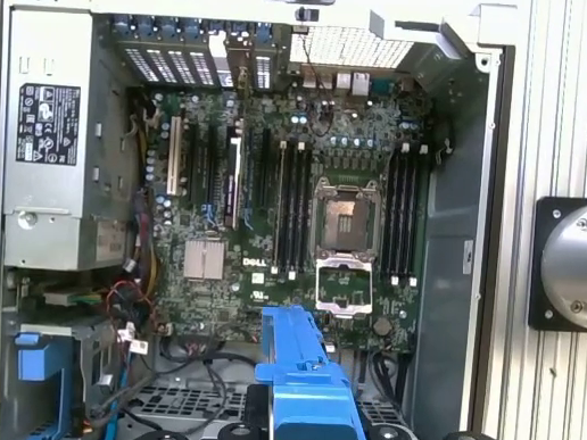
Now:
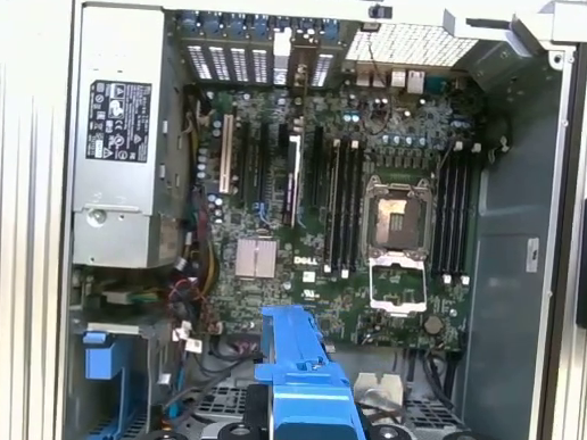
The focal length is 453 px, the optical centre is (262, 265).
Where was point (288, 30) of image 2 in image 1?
[222, 32]
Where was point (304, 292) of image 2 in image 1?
[253, 294]
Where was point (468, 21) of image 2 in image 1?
[397, 23]
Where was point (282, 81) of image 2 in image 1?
[230, 83]
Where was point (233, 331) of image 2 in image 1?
[183, 332]
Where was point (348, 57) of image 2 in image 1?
[292, 59]
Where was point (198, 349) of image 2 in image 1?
[143, 350]
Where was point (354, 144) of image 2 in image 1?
[300, 146]
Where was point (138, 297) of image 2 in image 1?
[81, 298]
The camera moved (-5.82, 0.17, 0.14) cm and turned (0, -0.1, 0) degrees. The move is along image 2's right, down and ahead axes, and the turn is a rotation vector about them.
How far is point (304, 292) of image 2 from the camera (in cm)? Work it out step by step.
Same point in image 1: (253, 294)
Lens distortion: small
Corrected for the turn = (253, 294) rotated by (0, 0.1, 0) degrees = (254, 294)
Shift in x = 254 - 304 = -50 px
Pixels from centre = 254 - 262 = -8 px
Depth = (focal length * move right - pixels from centre * move ahead) / shift = (453 * (-5.82) - (-8) * 0.14) / (-50) = (-2636.46 - (-1.12)) / (-50) = -2635.34 / (-50) = 52.7 cm
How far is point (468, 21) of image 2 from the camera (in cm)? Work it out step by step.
Same point in image 1: (397, 23)
Lens distortion: small
Corrected for the turn = (397, 23) rotated by (0, 0.1, 0) degrees = (398, 23)
Shift in x = 398 - 468 = -70 px
Pixels from centre = 398 - 262 = 136 px
Depth = (focal length * move right - pixels from centre * move ahead) / shift = (453 * (-5.82) - 136 * 0.14) / (-70) = (-2636.46 - 19.04) / (-70) = -2655.5 / (-70) = 37.9 cm
